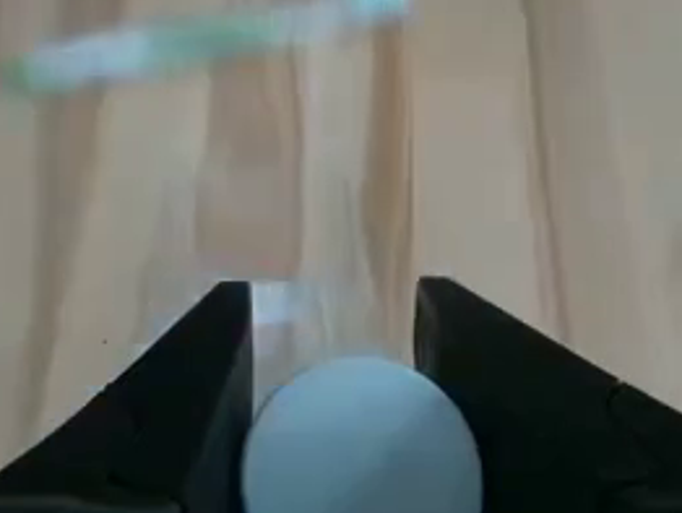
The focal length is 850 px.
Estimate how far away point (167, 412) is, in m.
0.071
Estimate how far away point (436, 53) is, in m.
0.376
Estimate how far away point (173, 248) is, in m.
0.328
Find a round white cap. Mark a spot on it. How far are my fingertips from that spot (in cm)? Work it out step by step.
Where the fingertips would meet: pixel (350, 328), depth: about 10.9 cm
Round white cap: pixel (357, 477), depth: about 7.7 cm
Ahead = object depth - fingertip depth = 7.7 - 10.9 = -3.2 cm
Right of the fingertips: about -0.2 cm
Down from the fingertips: about 0.8 cm
Distance = sqrt(ahead^2 + right^2 + down^2) = sqrt((-3.2)^2 + (-0.2)^2 + 0.8^2) = 3.3 cm
